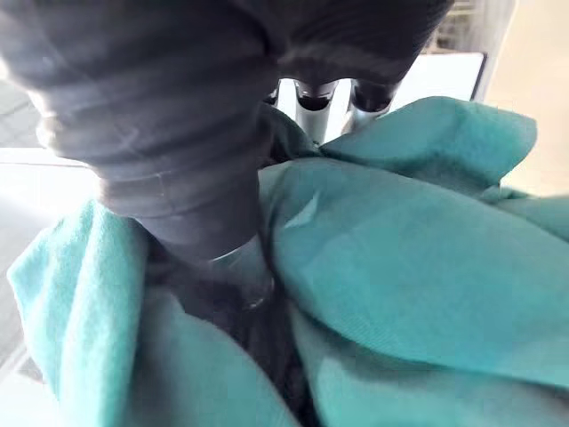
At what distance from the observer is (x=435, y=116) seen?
0.245 ft

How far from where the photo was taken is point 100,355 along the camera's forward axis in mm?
52

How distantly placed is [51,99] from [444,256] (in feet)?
0.242

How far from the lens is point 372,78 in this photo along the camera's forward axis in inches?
2.59

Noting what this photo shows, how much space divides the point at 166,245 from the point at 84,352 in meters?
0.026

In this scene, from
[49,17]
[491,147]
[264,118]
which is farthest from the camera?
[491,147]

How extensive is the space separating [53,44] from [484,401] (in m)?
0.085

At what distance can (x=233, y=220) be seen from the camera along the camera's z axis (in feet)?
0.197

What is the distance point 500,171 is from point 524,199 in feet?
0.034

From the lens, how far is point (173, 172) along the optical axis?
5.0 cm

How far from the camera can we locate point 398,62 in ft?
0.199

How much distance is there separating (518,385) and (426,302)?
2.1 cm

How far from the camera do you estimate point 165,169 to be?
50mm

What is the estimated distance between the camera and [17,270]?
0.074 metres

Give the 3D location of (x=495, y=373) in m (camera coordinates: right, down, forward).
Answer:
(0.041, 0.028, 0.049)

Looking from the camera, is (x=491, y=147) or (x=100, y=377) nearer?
(x=100, y=377)

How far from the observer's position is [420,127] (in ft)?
0.250

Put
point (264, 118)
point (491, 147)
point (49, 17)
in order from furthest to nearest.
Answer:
point (491, 147), point (264, 118), point (49, 17)

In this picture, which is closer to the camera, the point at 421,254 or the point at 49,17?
the point at 49,17

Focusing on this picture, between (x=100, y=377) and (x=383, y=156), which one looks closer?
(x=100, y=377)

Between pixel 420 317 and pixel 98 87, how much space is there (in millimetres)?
67

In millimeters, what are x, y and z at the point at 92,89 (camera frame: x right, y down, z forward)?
(-26, -19, 38)

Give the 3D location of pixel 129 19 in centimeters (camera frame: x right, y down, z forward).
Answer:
(-1.9, -2.6, 3.4)
